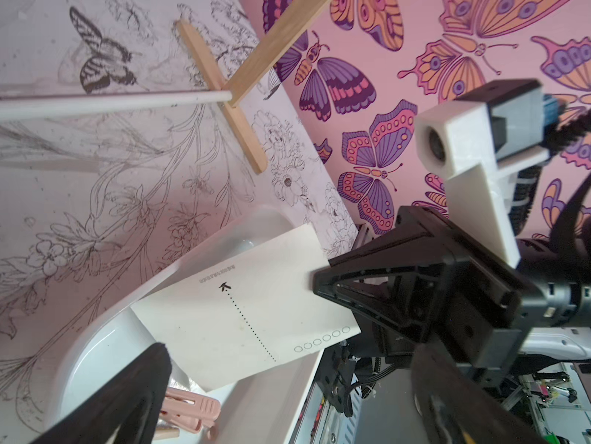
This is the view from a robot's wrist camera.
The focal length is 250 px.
Q: How far apart are the fingertips and the white dowel at 66,107?
A: 9.9 inches
